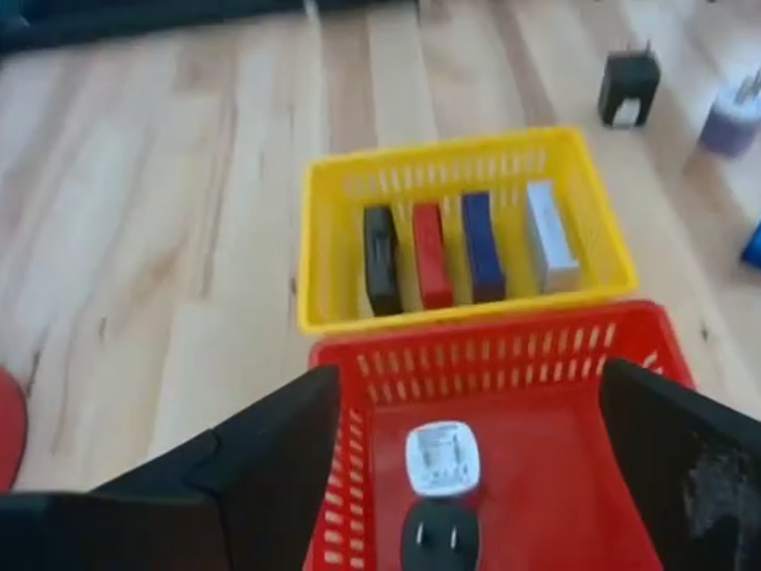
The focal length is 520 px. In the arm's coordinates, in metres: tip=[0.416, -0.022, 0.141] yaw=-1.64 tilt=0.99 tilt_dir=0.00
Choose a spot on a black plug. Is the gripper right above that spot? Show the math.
Black plug: at (439, 538)
Going straight down, the gripper lands at: (492, 528)
Error right in the image ≈ -0.019 m
Error up in the image ≈ -0.009 m
Image right, in the arm's axes = (cos(yaw), sin(yaw)) = (cos(-1.64), sin(-1.64)) = (-0.069, -0.998)
Image up, in the arm's axes = (-sin(yaw), cos(yaw)) = (0.998, -0.069)
Move = error right · image right + error up · image up = -0.019 · (-0.069, -0.998) + (-0.009) · (0.998, -0.069) = (-0.008, 0.020) m
Goal = tip + move = (0.416, -0.022) + (-0.008, 0.020) = (0.408, -0.002) m
Distance to move = √((-0.008)² + 0.020²) = 0.022 m
Lined up (within 0.02 m)? 0.022 ≥ 0.02, so no
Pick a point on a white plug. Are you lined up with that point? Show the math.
White plug: at (439, 460)
Going straight down, the gripper lands at: (492, 528)
Error right in the image ≈ -0.018 m
Error up in the image ≈ 0.020 m
Image right, in the arm's axes = (cos(yaw), sin(yaw)) = (cos(-1.64), sin(-1.64)) = (-0.069, -0.998)
Image up, in the arm's axes = (-sin(yaw), cos(yaw)) = (0.998, -0.069)
Move = error right · image right + error up · image up = -0.018 · (-0.069, -0.998) + 0.020 · (0.998, -0.069) = (0.021, 0.017) m
Goal = tip + move = (0.416, -0.022) + (0.021, 0.017) = (0.437, -0.005) m
Distance to move = √(0.021² + 0.017²) = 0.027 m
Lined up (within 0.02 m)? 0.027 ≥ 0.02, so no
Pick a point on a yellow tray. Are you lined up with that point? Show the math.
Yellow tray: at (335, 187)
Going straight down, the gripper lands at: (492, 528)
Error right in the image ≈ -0.075 m
Error up in the image ≈ 0.174 m
Image right, in the arm's axes = (cos(yaw), sin(yaw)) = (cos(-1.64), sin(-1.64)) = (-0.069, -0.998)
Image up, in the arm's axes = (-sin(yaw), cos(yaw)) = (0.998, -0.069)
Move = error right · image right + error up · image up = -0.075 · (-0.069, -0.998) + 0.174 · (0.998, -0.069) = (0.179, 0.063) m
Goal = tip + move = (0.416, -0.022) + (0.179, 0.063) = (0.595, 0.041) m
Distance to move = √(0.179² + 0.063²) = 0.190 m
Lined up (within 0.02 m)? 0.190 ≥ 0.02, so no
